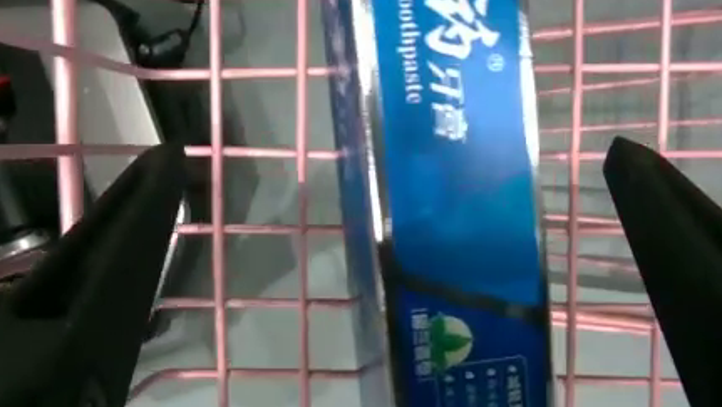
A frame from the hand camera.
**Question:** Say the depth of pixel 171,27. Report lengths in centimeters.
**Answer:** approximately 64.2 cm

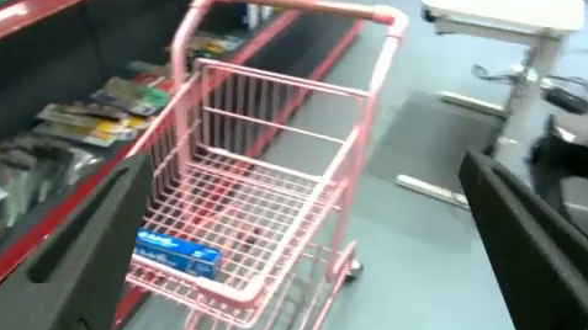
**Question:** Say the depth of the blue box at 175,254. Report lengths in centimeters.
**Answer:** approximately 64.9 cm

